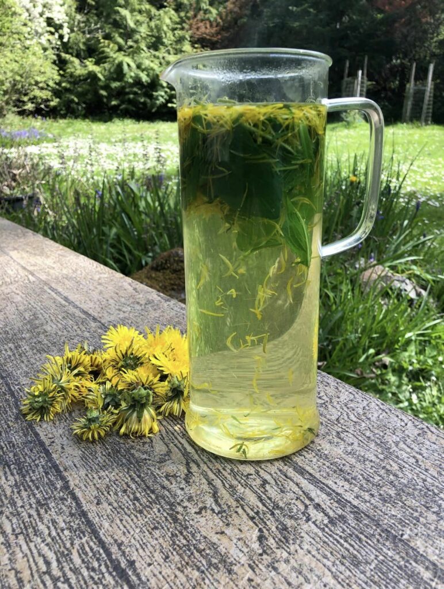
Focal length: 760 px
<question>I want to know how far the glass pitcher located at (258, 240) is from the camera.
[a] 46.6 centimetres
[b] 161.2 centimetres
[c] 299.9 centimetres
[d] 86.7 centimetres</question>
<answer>a</answer>
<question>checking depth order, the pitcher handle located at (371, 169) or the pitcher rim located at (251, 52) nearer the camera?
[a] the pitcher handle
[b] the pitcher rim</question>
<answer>b</answer>
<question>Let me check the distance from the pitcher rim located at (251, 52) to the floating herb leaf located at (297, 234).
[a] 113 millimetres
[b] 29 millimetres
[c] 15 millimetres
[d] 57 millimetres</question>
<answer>a</answer>
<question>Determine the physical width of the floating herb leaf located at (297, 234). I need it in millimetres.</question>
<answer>15 millimetres</answer>
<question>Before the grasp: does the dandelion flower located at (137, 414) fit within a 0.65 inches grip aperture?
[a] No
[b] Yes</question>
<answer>a</answer>
